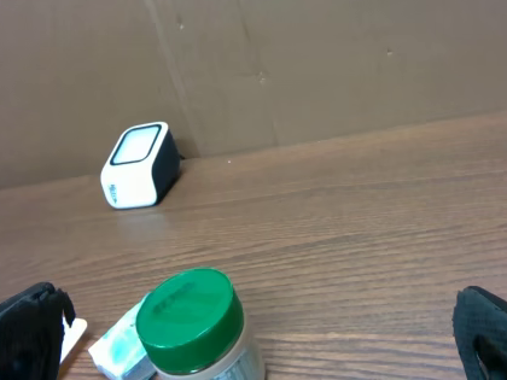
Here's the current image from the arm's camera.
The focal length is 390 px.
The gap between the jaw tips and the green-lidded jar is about 151 mm.
